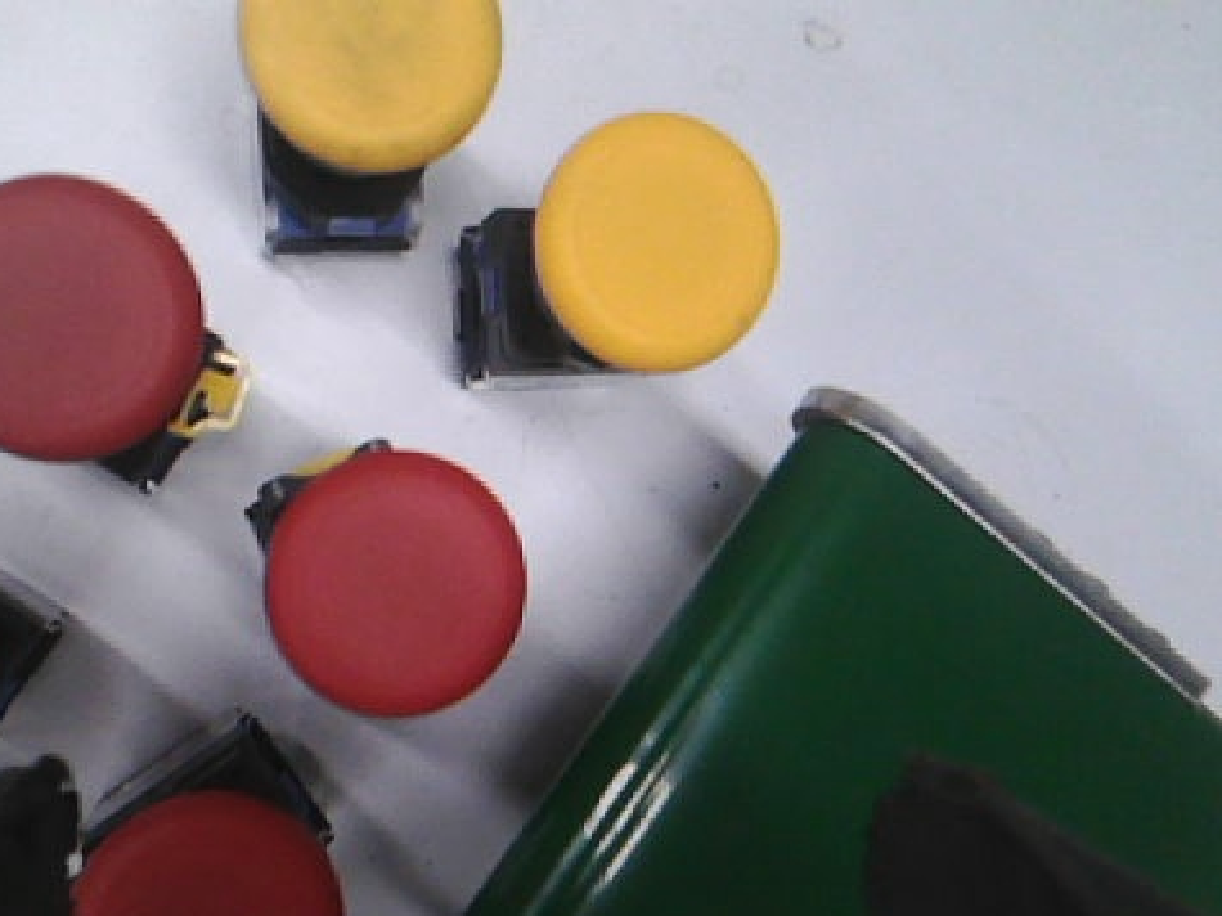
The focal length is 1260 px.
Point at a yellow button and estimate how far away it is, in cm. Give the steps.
Location: (654, 232)
Edge pixels: (657, 114), (657, 369)
Apparent size = 369 - 114 = 255 px
Real size ~ 3.8 cm
Distance from the camera = focal length * real size / apparent size = 1260 * 3.8 / 255 = 18.8 cm
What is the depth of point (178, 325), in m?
0.173
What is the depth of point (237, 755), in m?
0.219
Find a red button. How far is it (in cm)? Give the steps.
Location: (55, 297)
Edge pixels: (56, 176), (56, 459)
Apparent size = 459 - 176 = 283 px
Real size ~ 3.8 cm
Distance from the camera = focal length * real size / apparent size = 1260 * 3.8 / 283 = 16.9 cm
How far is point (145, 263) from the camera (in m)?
0.172
